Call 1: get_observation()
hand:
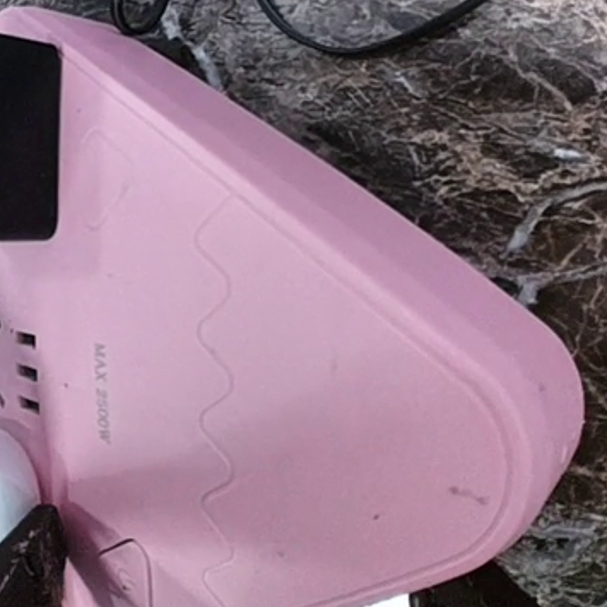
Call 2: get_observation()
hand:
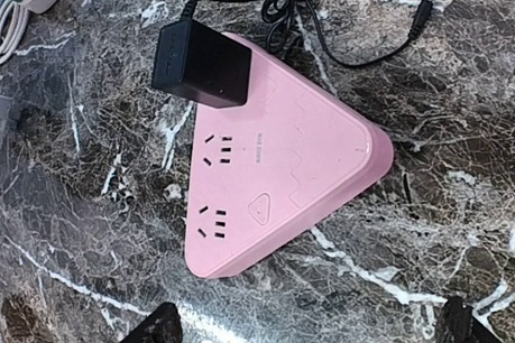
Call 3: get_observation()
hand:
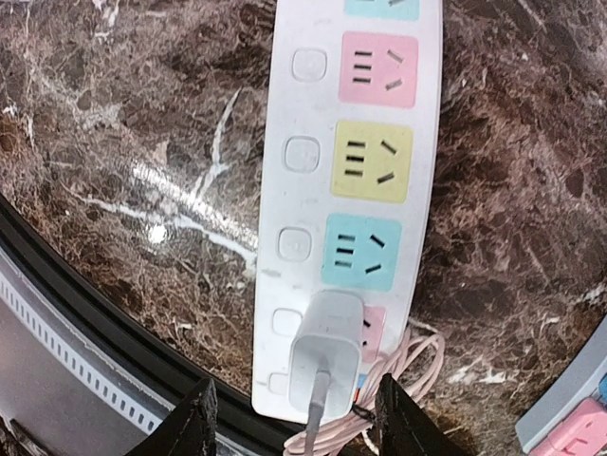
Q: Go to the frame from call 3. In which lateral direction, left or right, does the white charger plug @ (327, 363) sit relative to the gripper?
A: Right
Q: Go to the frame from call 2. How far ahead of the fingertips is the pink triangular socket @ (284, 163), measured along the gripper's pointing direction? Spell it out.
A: Ten centimetres
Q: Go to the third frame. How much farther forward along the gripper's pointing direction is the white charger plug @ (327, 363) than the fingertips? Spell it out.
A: Two centimetres
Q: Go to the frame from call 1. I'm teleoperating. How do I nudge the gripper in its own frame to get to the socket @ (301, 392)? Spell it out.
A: Right by one centimetre, then up by four centimetres, then back by one centimetre
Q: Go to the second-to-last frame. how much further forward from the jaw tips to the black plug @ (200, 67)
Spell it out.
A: Eleven centimetres
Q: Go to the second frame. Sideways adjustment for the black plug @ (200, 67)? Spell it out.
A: Left by five centimetres
